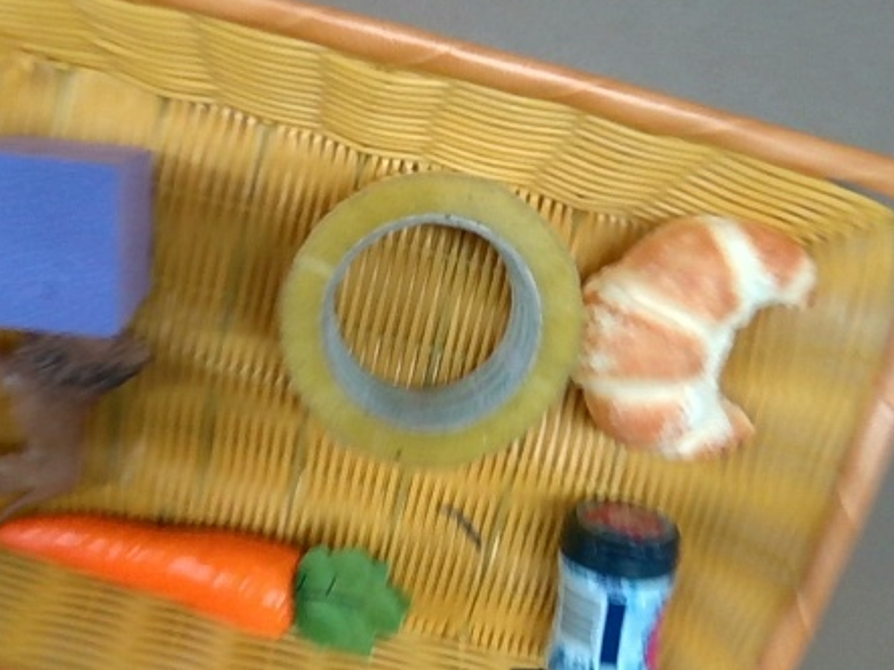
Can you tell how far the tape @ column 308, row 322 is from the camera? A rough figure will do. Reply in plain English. Seen from the camera, the tape @ column 308, row 322 lies at a depth of 29 cm.
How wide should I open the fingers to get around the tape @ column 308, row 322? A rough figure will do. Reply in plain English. Edge to edge, the tape @ column 308, row 322 spans 11 cm.
